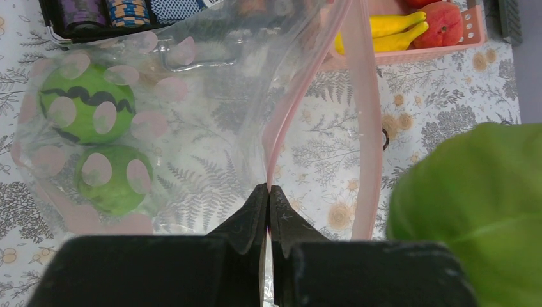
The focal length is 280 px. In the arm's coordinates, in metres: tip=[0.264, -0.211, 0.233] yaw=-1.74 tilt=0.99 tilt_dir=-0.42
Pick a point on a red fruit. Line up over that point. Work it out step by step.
Red fruit: pixel (444, 22)
Where the gripper would land: (208, 181)
Offset right in the image ~ 0.341 m
Offset up in the image ~ 0.246 m
Image right, in the arm's axes = (cos(yaw), sin(yaw)) = (cos(-1.74), sin(-1.74)) = (-0.168, -0.986)
Image up, in the arm's axes = (-sin(yaw), cos(yaw)) = (0.986, -0.168)
Move = offset right * image right + offset up * image up = 0.341 * (-0.168, -0.986) + 0.246 * (0.986, -0.168) = (0.185, -0.378) m
New position = tip + move = (0.264, -0.211) + (0.185, -0.378) = (0.449, -0.589) m
Length of the move = sqrt(0.185**2 + (-0.378)**2) = 0.421 m
Lined up to begin with (within 0.02 m)? 0.421 >= 0.02, so no
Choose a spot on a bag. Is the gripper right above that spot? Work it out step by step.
Bag: pixel (192, 141)
Where the gripper would land: (208, 181)
Offset right in the image ~ -0.021 m
Offset up in the image ~ 0.051 m
Image right, in the arm's axes = (cos(yaw), sin(yaw)) = (cos(-1.74), sin(-1.74)) = (-0.168, -0.986)
Image up, in the arm's axes = (-sin(yaw), cos(yaw)) = (0.986, -0.168)
Move = offset right * image right + offset up * image up = -0.021 * (-0.168, -0.986) + 0.051 * (0.986, -0.168) = (0.054, 0.012) m
New position = tip + move = (0.264, -0.211) + (0.054, 0.012) = (0.318, -0.199) m
Length of the move = sqrt(0.054**2 + 0.012**2) = 0.055 m
Lined up (within 0.02 m)? 0.055 >= 0.02, so no
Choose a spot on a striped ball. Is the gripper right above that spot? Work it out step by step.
Striped ball: pixel (85, 102)
Where the gripper would land: (208, 181)
Offset right in the image ~ -0.129 m
Offset up in the image ~ 0.079 m
Image right, in the arm's axes = (cos(yaw), sin(yaw)) = (cos(-1.74), sin(-1.74)) = (-0.168, -0.986)
Image up, in the arm's axes = (-sin(yaw), cos(yaw)) = (0.986, -0.168)
Move = offset right * image right + offset up * image up = -0.129 * (-0.168, -0.986) + 0.079 * (0.986, -0.168) = (0.100, 0.114) m
New position = tip + move = (0.264, -0.211) + (0.100, 0.114) = (0.364, -0.097) m
Length of the move = sqrt(0.100**2 + 0.114**2) = 0.152 m
Lined up (within 0.02 m)? 0.152 >= 0.02, so no
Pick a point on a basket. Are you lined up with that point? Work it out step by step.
Basket: pixel (409, 56)
Where the gripper would land: (208, 181)
Offset right in the image ~ 0.281 m
Offset up in the image ~ 0.186 m
Image right, in the arm's axes = (cos(yaw), sin(yaw)) = (cos(-1.74), sin(-1.74)) = (-0.168, -0.986)
Image up, in the arm's axes = (-sin(yaw), cos(yaw)) = (0.986, -0.168)
Move = offset right * image right + offset up * image up = 0.281 * (-0.168, -0.986) + 0.186 * (0.986, -0.168) = (0.136, -0.308) m
New position = tip + move = (0.264, -0.211) + (0.136, -0.308) = (0.400, -0.519) m
Length of the move = sqrt(0.136**2 + (-0.308)**2) = 0.337 m
Lined up (within 0.02 m)? 0.337 >= 0.02, so no
